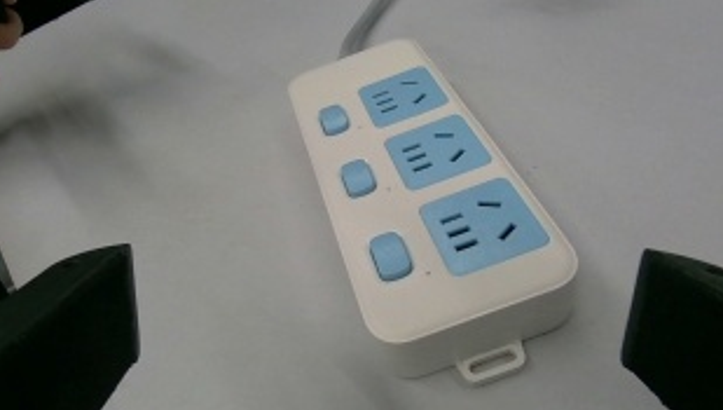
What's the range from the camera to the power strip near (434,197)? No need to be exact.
about 19 centimeters
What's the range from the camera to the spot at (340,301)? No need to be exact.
about 20 centimeters
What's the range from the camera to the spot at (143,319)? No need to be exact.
about 22 centimeters
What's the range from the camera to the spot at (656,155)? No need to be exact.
about 22 centimeters
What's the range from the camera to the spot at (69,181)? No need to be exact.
about 31 centimeters
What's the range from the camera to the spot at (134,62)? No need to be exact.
about 40 centimeters
